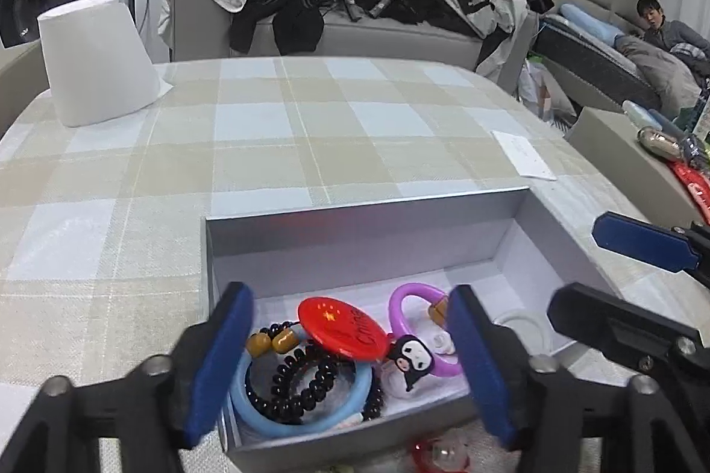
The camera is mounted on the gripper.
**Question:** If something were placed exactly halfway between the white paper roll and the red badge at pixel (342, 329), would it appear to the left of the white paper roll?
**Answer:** No

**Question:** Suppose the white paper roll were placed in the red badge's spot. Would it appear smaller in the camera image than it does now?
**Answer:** No

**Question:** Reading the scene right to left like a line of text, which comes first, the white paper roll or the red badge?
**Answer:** The red badge

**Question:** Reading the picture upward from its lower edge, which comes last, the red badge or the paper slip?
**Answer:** The paper slip

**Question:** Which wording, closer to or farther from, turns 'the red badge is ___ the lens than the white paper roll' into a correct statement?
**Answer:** Closer to

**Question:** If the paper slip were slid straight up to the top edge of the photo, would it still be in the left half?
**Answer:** No

